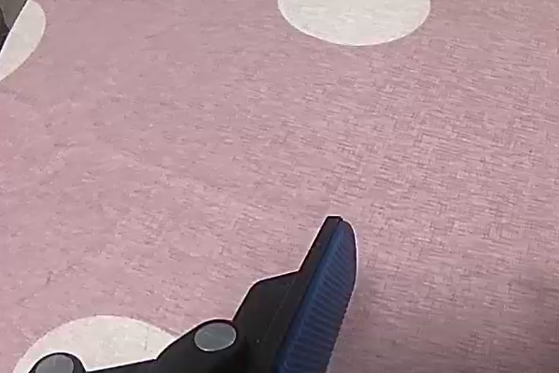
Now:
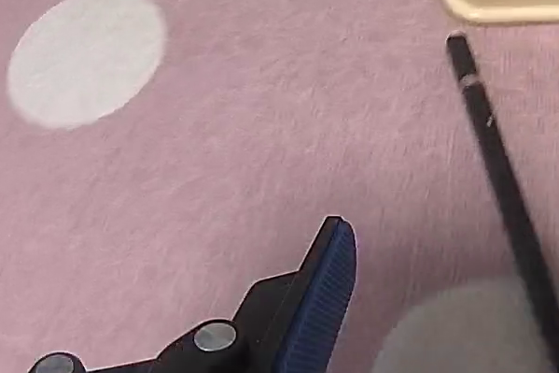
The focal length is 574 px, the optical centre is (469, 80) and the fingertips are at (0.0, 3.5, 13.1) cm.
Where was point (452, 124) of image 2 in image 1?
out of view
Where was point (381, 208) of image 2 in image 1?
out of view
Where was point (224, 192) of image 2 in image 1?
[499, 104]
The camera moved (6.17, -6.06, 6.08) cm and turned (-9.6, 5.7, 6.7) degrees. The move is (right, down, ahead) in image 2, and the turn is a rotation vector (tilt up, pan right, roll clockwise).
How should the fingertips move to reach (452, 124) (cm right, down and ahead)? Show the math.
Match in image 1: out of view, so can't triangulate
Depth: about 18.4 cm
Right of the camera = (x - centre x) * depth / focal length = (452 - 469) * 18.4 / 574 = -0.5 cm
Down from the camera = (y - centre y) * depth / focal length = (124 - 80) * 18.4 / 574 = 1.4 cm
From the fingertips = (right, down, depth) - fingertips = (-0.5, 1.4, 18.4) - (0.0, 3.5, 13.1) = (-0.5, -2.1, 5.3) cm
Between the fingers? no
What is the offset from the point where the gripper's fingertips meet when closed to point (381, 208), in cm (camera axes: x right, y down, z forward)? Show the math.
Match in image 1: out of view, so can't triangulate
Depth: about 16.2 cm
Right of the camera = (x - centre x) * depth / focal length = (381 - 469) * 16.2 / 574 = -2.5 cm
Down from the camera = (y - centre y) * depth / focal length = (208 - 80) * 16.2 / 574 = 3.6 cm
From the fingertips = (right, down, depth) - fingertips = (-2.5, 3.6, 16.2) - (0.0, 3.5, 13.1) = (-2.5, 0.1, 3.1) cm
Between the fingers? no
